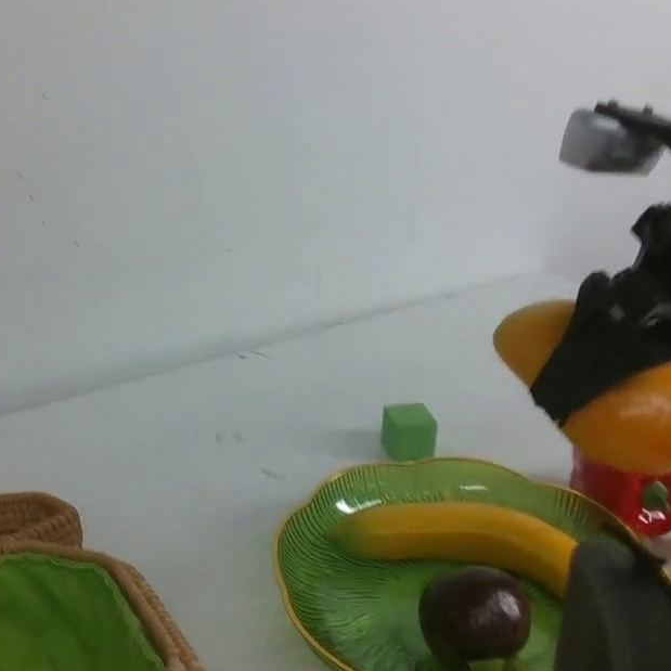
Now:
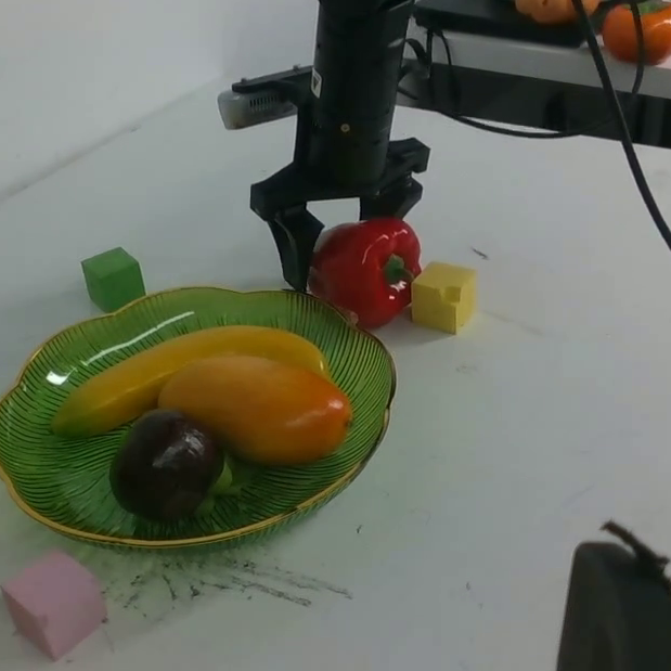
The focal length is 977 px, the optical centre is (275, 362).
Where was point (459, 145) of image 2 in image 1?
out of view
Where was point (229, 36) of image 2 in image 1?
[558, 235]
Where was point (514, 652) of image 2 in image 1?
out of view
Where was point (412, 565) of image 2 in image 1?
out of view
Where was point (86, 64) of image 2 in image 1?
[424, 231]
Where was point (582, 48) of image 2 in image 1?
out of view
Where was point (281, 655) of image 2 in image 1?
out of view
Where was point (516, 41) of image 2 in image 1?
out of view
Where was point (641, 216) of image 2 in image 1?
out of view
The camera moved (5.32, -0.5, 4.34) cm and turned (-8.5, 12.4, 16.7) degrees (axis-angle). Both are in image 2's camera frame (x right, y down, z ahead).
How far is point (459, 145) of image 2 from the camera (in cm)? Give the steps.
In image 1: out of view, so can't triangulate
Estimated depth ≈ 90.0 cm
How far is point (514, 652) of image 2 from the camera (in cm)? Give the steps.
In image 1: out of view, so can't triangulate
Estimated depth ≈ 44.9 cm
